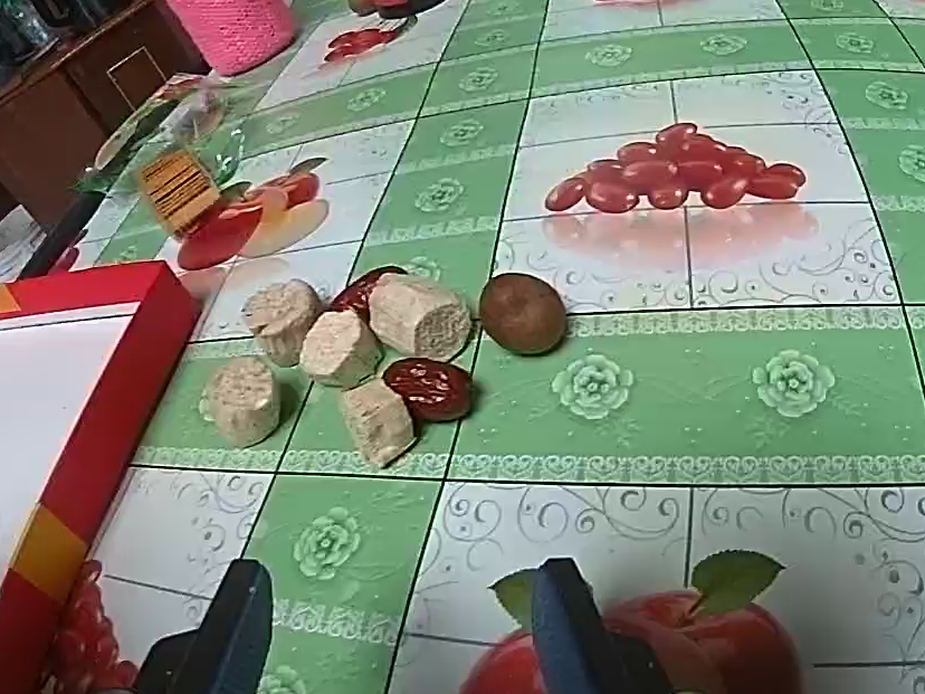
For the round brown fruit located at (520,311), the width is 1.0 in.
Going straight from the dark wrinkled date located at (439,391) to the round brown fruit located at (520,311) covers 1.3 in.
